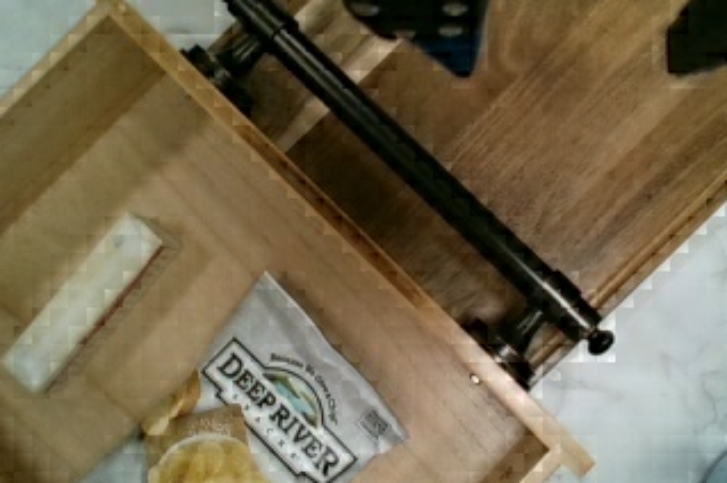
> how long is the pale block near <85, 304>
4.5 in
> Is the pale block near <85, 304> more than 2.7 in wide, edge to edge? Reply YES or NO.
NO
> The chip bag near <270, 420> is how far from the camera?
15.8 in
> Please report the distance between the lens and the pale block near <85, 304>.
16.4 in
